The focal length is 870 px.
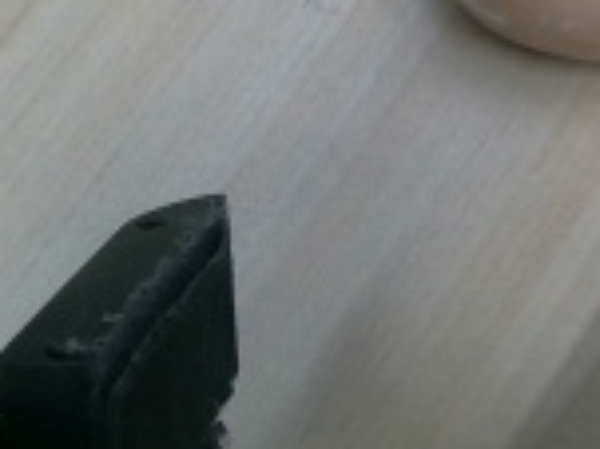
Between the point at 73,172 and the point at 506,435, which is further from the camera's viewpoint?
the point at 73,172

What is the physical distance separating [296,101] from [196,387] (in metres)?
0.065

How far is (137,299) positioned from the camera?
0.254ft

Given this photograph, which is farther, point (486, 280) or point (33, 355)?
point (486, 280)

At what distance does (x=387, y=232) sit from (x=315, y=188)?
0.044 feet

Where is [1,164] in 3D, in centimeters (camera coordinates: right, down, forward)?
(-4.7, -1.0, 14.8)

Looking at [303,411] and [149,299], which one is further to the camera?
[303,411]

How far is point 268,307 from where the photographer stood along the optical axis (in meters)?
0.135

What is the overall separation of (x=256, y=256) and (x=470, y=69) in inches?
1.78

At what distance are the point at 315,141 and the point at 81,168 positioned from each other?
0.125 ft

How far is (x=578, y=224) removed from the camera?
12.9cm

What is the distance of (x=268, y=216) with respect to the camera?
13.8 centimetres

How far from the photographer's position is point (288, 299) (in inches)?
5.31

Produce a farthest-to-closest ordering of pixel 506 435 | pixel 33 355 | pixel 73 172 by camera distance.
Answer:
pixel 73 172 > pixel 506 435 > pixel 33 355

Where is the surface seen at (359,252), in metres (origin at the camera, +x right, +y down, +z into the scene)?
(0.010, 0.004, 0.134)

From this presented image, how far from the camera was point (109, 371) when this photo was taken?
0.070m

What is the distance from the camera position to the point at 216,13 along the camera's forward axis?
14.7 cm

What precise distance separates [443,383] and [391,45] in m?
0.055

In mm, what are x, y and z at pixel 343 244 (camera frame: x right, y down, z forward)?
(7, 3, 135)

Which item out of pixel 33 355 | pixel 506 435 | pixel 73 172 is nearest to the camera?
pixel 33 355

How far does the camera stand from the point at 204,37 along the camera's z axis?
146 mm

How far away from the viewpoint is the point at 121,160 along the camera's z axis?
14.5cm

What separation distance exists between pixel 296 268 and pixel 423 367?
2.5 centimetres
